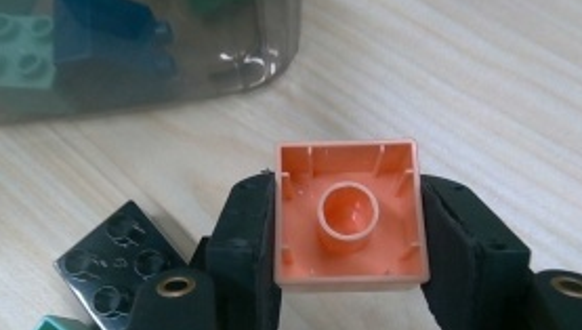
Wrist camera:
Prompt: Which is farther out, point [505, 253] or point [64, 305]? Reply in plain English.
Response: Probably point [64, 305].

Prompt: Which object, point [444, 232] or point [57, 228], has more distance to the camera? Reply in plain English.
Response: Farther: point [57, 228]

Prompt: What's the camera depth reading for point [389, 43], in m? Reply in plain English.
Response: Approximately 0.20 meters.

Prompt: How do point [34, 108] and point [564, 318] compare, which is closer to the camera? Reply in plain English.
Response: Looks like point [564, 318].

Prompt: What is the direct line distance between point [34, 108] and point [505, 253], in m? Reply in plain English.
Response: My estimate is 0.18 meters.

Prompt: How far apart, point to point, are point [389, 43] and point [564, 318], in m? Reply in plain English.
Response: Looks like 0.16 meters.

